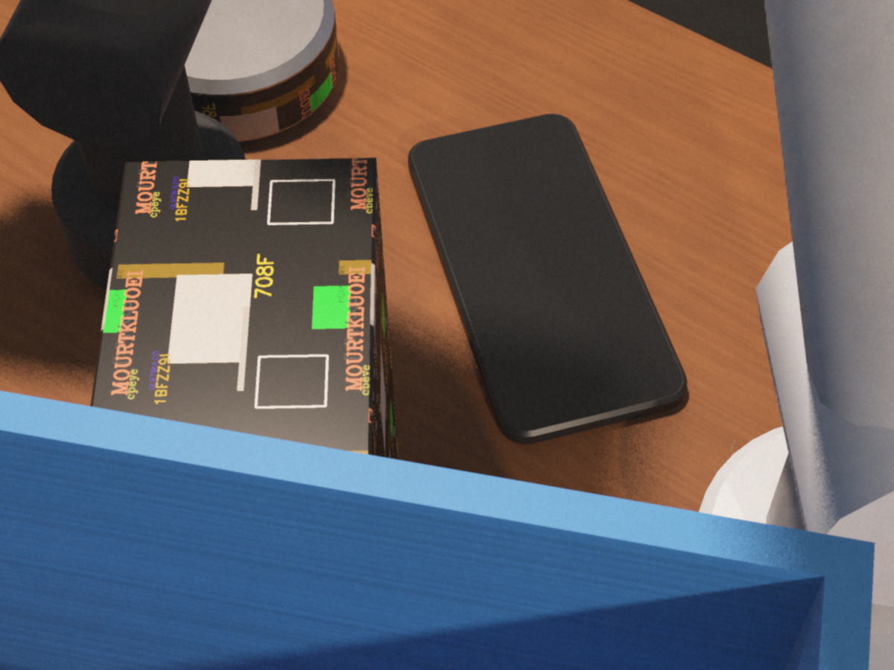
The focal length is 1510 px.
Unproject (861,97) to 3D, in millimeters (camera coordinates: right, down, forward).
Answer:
(73, -42, 265)

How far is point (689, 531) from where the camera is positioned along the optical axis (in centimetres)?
26.1

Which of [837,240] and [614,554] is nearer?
[614,554]

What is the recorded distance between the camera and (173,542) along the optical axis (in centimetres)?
29.9

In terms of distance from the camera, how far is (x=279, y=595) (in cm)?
31.0

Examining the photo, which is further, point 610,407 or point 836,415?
point 610,407

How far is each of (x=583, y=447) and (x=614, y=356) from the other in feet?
0.118

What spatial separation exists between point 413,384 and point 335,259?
0.566 ft

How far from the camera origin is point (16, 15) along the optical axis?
18.47 inches

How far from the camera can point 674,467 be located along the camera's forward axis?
521mm

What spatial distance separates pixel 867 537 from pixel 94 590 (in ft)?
0.603

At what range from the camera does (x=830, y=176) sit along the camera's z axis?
290 millimetres

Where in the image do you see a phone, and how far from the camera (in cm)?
[544,280], 55.8 cm

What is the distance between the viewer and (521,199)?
58.0cm

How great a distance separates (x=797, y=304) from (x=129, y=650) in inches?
7.46

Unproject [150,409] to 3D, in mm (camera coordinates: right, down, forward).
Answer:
(-69, 17, 349)

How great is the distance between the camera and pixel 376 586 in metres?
0.297
